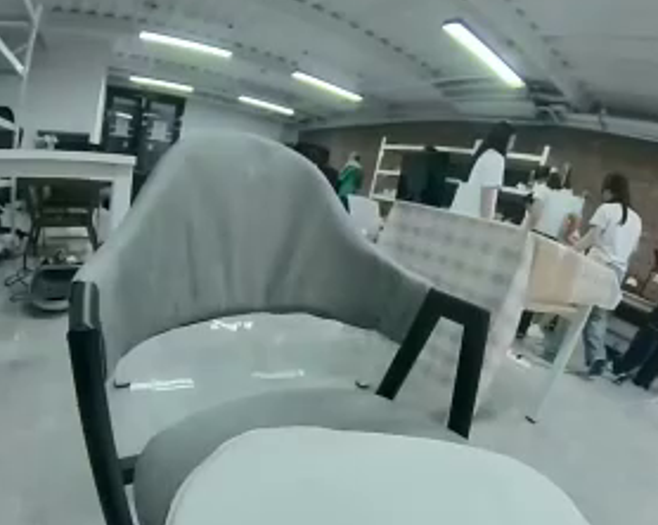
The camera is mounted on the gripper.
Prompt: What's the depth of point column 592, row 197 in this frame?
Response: 12.5 feet from the camera.

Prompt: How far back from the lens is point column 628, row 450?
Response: It's roughly 4.4 feet from the lens.

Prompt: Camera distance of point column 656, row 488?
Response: Close to 3.4 feet.

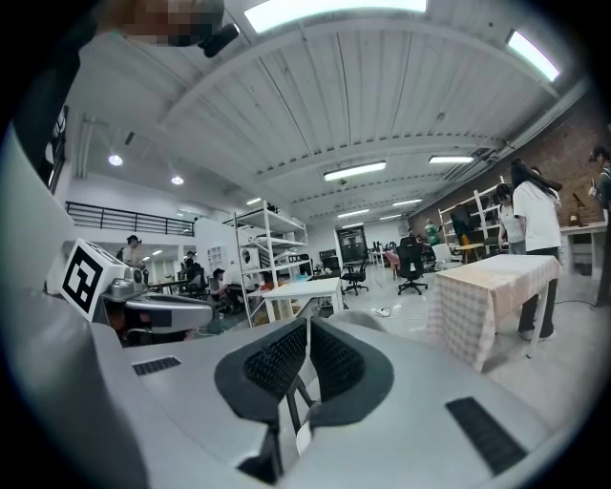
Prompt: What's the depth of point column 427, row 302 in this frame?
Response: 6.6 feet from the camera.

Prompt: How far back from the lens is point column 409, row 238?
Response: It's roughly 8.2 feet from the lens.

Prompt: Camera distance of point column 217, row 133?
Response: Close to 5.0 feet.

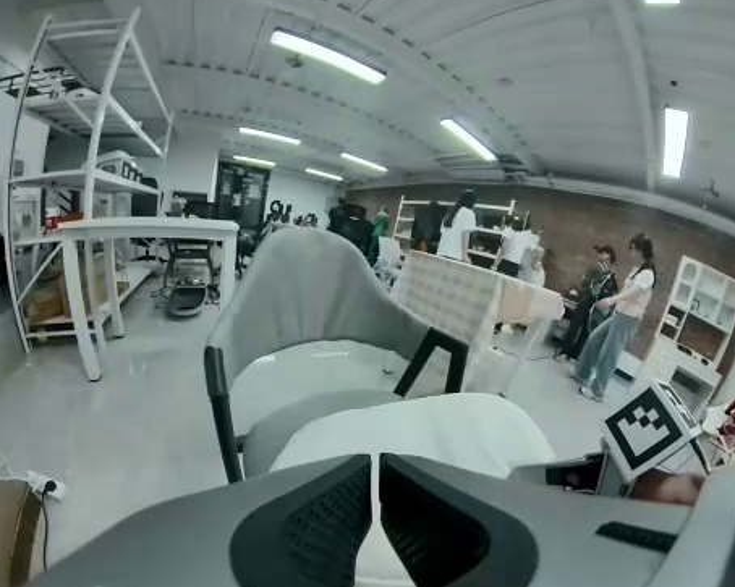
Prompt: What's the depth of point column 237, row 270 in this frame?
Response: 10.8 feet from the camera.

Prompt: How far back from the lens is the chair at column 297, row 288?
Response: It's roughly 1.8 feet from the lens.

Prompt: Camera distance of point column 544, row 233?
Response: Close to 12.4 feet.

